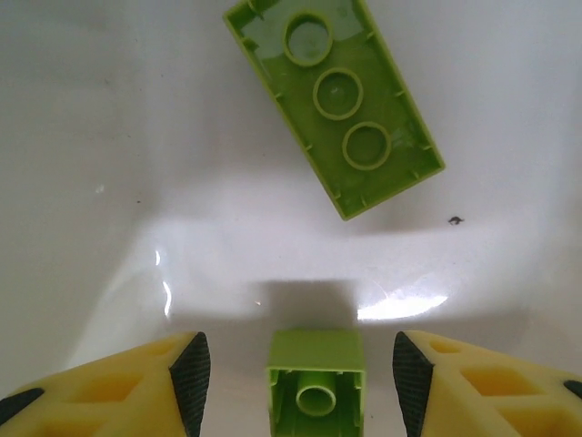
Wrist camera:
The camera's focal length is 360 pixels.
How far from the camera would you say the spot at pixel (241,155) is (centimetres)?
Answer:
~11.3 centimetres
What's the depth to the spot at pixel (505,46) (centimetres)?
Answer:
~9.5 centimetres
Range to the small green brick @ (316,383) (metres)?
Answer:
~0.113 metres
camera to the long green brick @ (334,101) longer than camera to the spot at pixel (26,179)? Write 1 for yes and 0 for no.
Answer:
0
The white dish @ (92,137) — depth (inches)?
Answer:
~4.7 inches
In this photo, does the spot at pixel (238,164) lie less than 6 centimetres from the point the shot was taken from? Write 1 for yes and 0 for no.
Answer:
0
